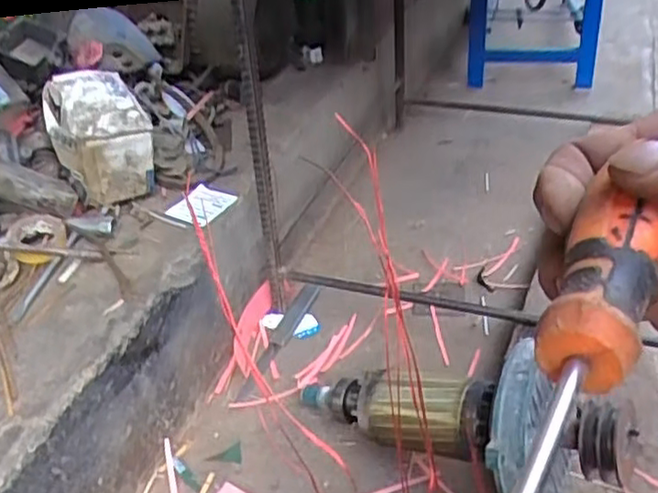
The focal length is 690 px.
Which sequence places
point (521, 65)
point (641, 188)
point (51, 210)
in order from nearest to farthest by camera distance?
point (641, 188) < point (51, 210) < point (521, 65)

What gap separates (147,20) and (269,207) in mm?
532

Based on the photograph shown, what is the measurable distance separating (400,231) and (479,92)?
446 millimetres

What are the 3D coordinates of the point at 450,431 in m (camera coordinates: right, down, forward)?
(0.118, 0.179, 0.668)

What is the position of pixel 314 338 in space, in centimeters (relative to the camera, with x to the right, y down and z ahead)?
(-1.9, 12.6, 94.1)

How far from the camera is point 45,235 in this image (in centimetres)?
81.9

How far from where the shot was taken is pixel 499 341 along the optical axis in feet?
2.822

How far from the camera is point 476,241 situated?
1.067 metres

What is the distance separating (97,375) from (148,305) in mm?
101

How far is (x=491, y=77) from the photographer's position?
1415 mm

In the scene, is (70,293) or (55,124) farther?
(55,124)

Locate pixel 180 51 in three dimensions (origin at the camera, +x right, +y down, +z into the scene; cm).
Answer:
(-27.3, -35.8, 126.5)

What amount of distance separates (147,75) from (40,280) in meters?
0.471

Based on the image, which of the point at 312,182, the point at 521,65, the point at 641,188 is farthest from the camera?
the point at 521,65

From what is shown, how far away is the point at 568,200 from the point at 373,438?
0.553m

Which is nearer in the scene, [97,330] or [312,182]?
[97,330]

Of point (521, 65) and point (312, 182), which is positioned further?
point (521, 65)

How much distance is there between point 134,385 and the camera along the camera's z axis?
71.3cm

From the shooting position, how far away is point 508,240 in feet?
3.504

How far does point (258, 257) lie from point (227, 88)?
18.07 inches

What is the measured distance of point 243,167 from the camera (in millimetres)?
955

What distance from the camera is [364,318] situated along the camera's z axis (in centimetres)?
93.4

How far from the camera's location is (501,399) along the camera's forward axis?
1.965 ft
